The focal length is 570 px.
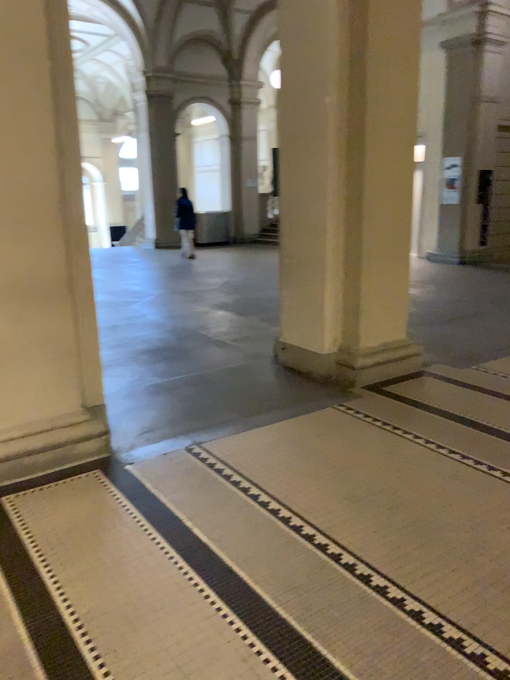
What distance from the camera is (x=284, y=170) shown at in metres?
4.40

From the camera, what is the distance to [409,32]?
3988 millimetres

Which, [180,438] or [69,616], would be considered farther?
[180,438]

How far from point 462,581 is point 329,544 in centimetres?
51

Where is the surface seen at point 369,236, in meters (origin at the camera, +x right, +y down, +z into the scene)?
(0.83, -0.75, 4.21)

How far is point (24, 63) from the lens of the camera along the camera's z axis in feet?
8.79

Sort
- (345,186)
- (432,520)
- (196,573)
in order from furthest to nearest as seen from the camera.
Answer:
(345,186) > (432,520) > (196,573)

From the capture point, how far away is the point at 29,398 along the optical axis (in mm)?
2961

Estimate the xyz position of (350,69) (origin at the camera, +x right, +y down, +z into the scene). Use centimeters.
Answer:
(66, -187, 396)

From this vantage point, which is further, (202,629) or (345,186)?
(345,186)

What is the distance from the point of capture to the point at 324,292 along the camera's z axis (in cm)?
438

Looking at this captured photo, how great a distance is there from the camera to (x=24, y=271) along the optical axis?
2836 millimetres

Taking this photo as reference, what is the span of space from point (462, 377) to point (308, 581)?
2.72 meters

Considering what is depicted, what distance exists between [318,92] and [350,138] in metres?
0.39

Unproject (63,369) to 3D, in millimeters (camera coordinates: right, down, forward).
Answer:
(-1027, 167, 3049)

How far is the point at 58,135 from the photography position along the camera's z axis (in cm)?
284

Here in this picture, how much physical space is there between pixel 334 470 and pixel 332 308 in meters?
1.72

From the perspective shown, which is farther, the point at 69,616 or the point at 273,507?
the point at 273,507

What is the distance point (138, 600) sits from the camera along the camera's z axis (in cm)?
201

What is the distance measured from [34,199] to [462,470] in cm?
254

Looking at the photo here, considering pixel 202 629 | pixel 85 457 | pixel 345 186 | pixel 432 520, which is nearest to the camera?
pixel 202 629

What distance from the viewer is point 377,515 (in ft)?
8.25

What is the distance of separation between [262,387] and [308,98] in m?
2.14
